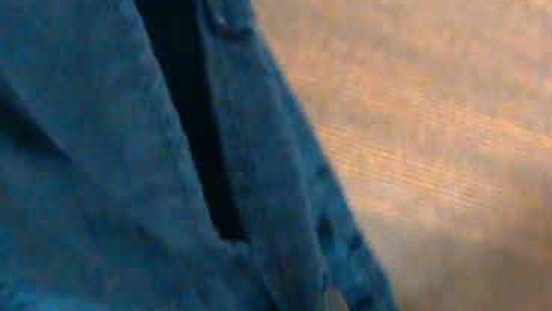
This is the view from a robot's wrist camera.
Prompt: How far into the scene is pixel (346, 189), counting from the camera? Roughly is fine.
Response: 22 cm

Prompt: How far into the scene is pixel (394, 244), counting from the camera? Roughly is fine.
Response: 22 cm

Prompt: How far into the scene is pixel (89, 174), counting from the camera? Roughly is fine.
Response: 19 cm

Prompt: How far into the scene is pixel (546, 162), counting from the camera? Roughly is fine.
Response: 23 cm

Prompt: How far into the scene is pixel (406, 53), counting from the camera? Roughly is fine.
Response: 22 cm

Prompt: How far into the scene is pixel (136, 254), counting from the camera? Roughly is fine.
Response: 20 cm

